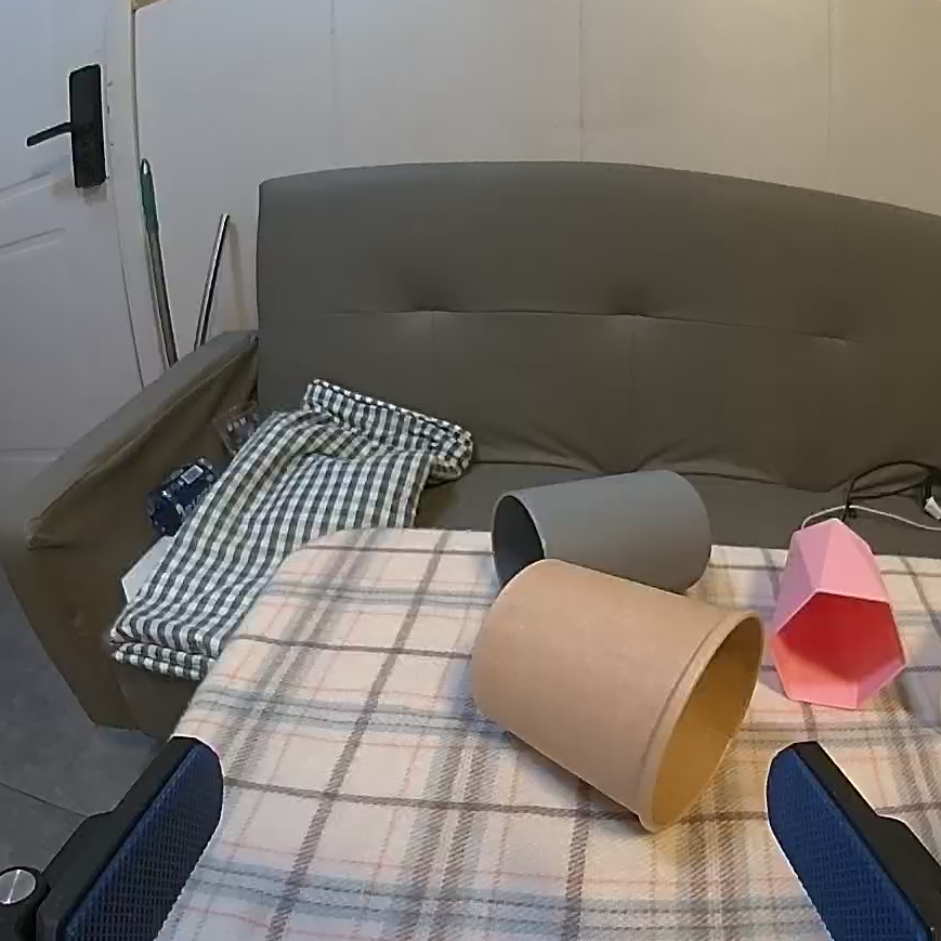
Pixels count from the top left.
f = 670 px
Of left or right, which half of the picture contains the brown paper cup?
right
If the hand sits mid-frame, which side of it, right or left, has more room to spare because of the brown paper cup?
left
